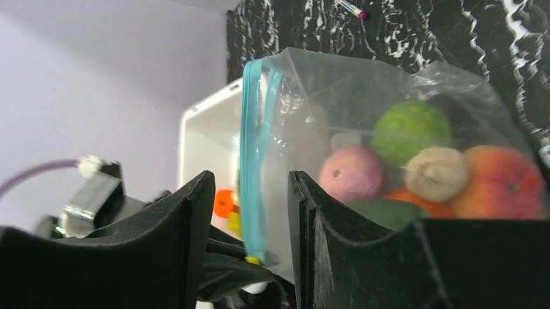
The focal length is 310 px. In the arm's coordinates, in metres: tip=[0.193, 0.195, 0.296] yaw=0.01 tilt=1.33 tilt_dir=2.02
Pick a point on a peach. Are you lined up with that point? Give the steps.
Peach: at (500, 195)
Spot straight below the gripper: (465, 185)
Error right in the image ~ 0.014 m
Error up in the image ~ -0.009 m
Image right, in the arm's axes = (cos(yaw), sin(yaw)) = (cos(0.01), sin(0.01)) = (1.000, 0.010)
Image up, in the arm's axes = (-sin(yaw), cos(yaw)) = (-0.010, 1.000)
Move = error right * image right + error up * image up = 0.014 * (1.000, 0.010) + (-0.009) * (-0.010, 1.000) = (0.014, -0.009) m
Goal = tip + move = (0.193, 0.195) + (0.014, -0.009) = (0.207, 0.186) m
Length of the move = sqrt(0.014**2 + (-0.009)**2) = 0.017 m
Lined up (within 0.02 m)? 0.017 < 0.02, so yes
